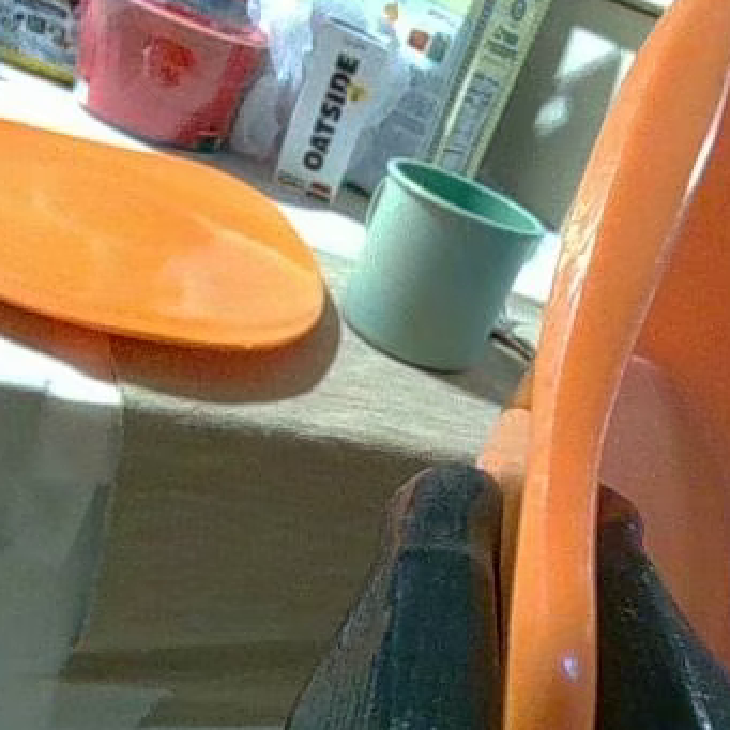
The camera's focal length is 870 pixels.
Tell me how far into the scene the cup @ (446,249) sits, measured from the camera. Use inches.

16.2

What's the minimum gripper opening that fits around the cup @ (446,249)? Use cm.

7.7

